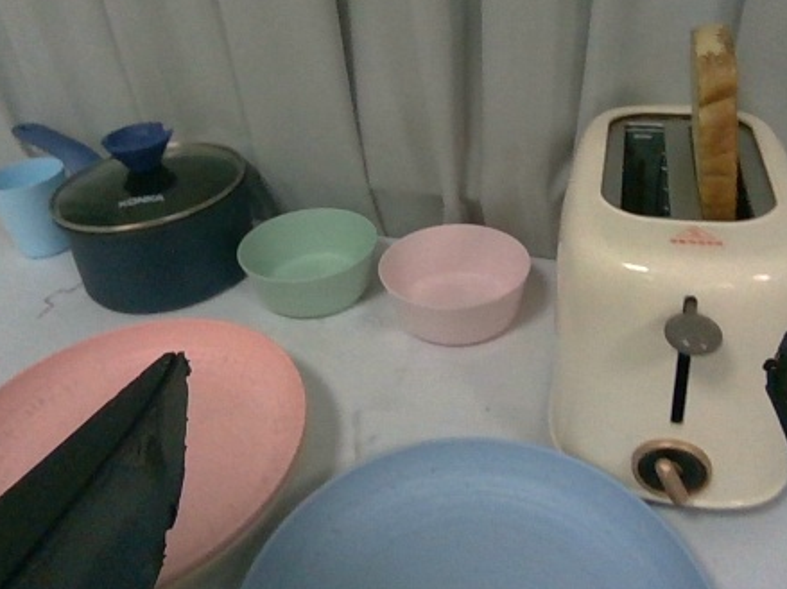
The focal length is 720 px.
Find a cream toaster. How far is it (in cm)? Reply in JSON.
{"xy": [676, 303], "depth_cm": 33.4}
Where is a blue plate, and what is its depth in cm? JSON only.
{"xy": [454, 527], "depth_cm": 39.6}
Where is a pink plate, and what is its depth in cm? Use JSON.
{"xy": [246, 392], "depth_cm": 49.9}
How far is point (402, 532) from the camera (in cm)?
39.7
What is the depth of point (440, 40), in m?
0.524
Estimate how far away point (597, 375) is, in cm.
37.0
